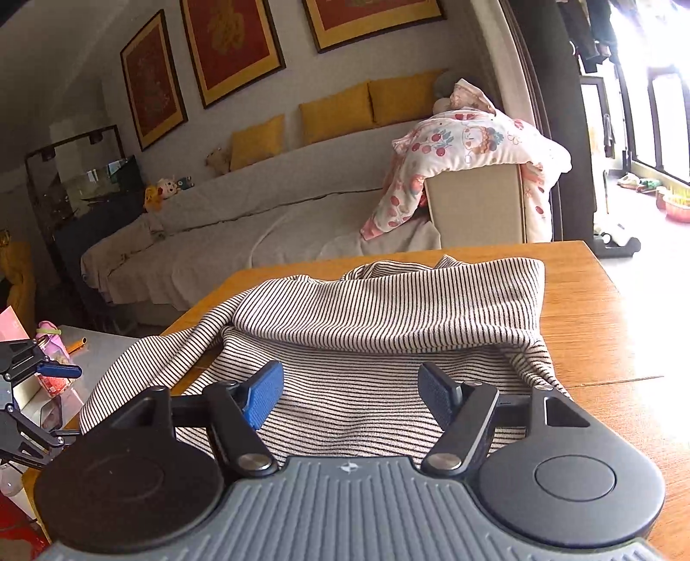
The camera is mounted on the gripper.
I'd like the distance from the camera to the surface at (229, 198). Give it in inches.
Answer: 70.2 in
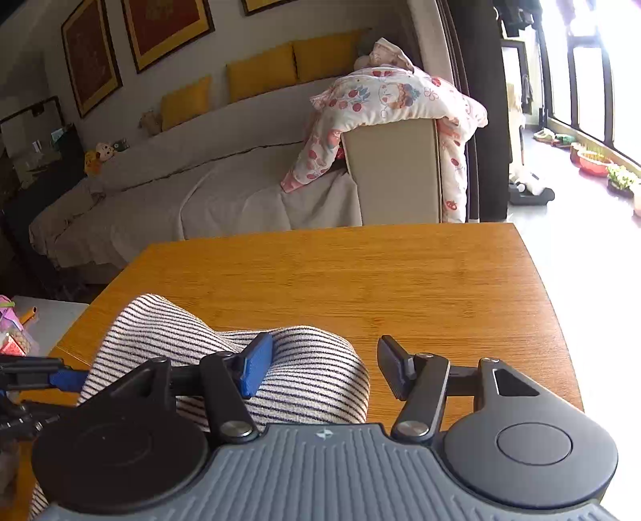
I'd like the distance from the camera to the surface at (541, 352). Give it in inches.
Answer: 6.7 in
